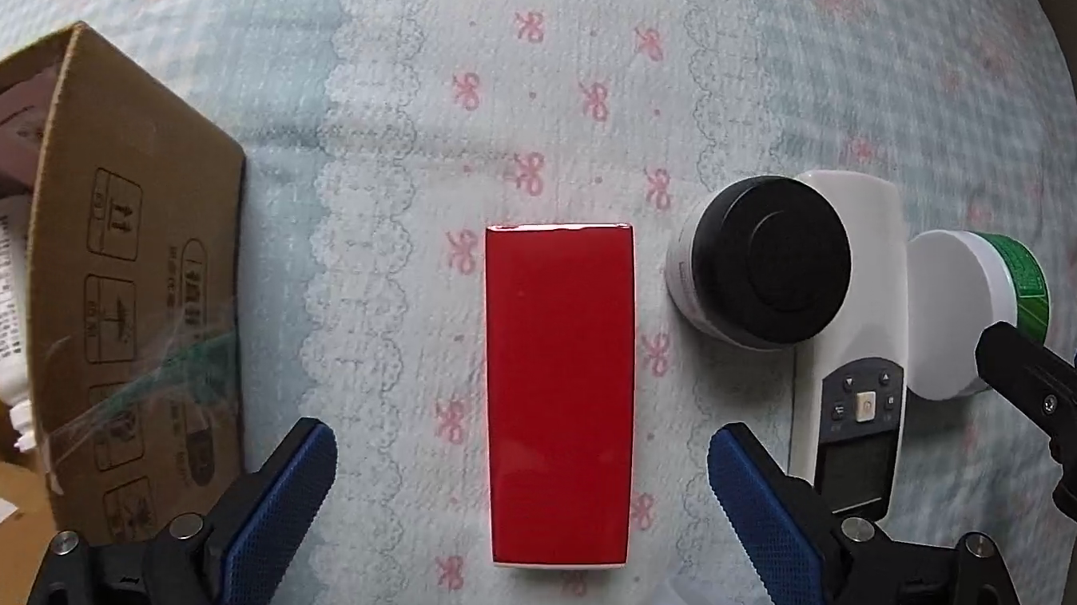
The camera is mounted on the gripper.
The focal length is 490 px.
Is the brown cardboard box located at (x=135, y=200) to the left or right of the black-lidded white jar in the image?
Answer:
left
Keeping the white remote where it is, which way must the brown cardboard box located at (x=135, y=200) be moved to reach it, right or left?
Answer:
right
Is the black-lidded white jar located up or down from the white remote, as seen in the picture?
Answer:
up
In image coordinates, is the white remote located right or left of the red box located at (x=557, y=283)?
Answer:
right
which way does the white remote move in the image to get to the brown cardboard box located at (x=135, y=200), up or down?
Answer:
up
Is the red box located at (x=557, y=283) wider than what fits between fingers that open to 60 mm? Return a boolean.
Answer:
False
